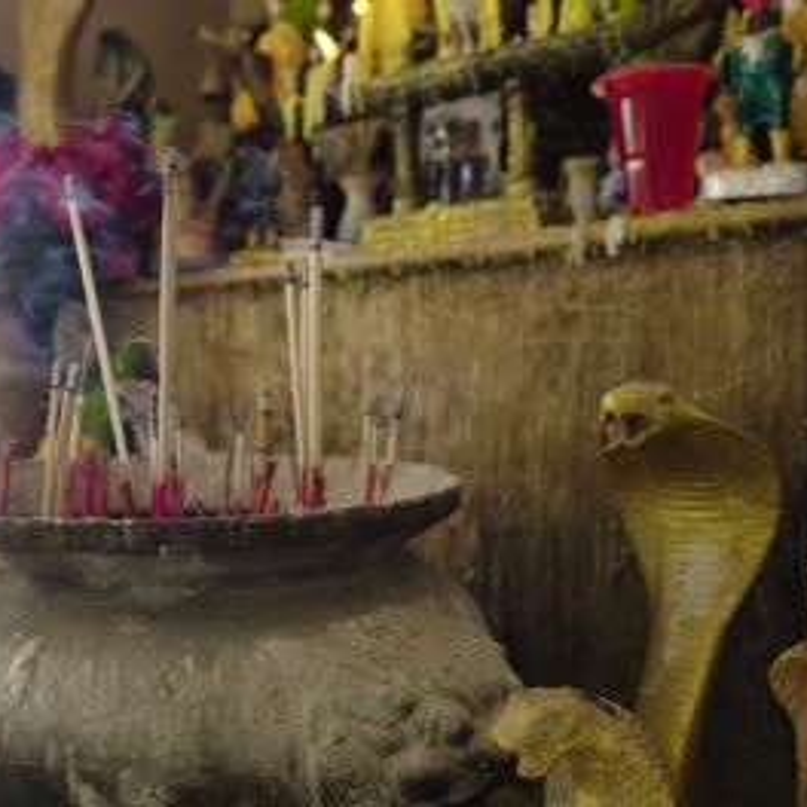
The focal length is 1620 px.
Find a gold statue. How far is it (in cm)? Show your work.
Pixel: (686, 542)
Edges: (667, 386), (683, 790)
Span in the image = √((683 − 667)² + (790 − 386)²) = 404 px
Real span ≈ 24.5 cm
Distance from the camera = focal length × real span / span in the image = 1620 × 24.5 / 404 = 98.2 cm
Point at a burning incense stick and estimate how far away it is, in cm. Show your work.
Pixel: (102, 343)
Edges: (68, 178), (132, 515)
Span in the image = √((132 − 68)² + (515 − 178)²) = 343 px
Real span ≈ 20.6 cm
Distance from the camera = focal length × real span / span in the image = 1620 × 20.6 / 343 = 97.3 cm
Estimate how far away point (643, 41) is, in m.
1.289
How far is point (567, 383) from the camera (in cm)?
118.2
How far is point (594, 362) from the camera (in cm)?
116.5
